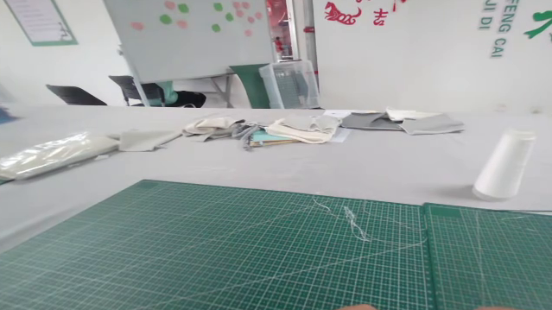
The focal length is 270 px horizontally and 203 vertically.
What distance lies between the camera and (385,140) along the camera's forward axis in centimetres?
74.9

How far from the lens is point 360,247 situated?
0.370 metres

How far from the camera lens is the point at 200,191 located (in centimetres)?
61.2

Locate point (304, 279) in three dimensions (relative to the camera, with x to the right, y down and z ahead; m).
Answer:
(0.038, 0.206, 0.337)

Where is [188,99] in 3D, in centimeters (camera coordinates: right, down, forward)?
(-128.0, -114.2, 446.5)

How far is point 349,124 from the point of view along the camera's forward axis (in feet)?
2.987

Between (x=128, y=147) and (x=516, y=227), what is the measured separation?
3.509 ft

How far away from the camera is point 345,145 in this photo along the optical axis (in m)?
0.750

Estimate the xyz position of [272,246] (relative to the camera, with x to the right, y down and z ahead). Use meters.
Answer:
(-0.001, 0.177, 0.405)

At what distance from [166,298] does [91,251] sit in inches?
7.95

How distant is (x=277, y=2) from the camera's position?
291.6 cm

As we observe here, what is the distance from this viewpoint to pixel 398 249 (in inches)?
13.88

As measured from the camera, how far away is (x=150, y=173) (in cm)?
74.4

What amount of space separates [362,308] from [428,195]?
0.360m

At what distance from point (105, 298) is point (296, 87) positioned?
8.772 ft

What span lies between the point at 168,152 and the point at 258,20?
2458 millimetres

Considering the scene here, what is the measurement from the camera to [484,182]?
1.384ft
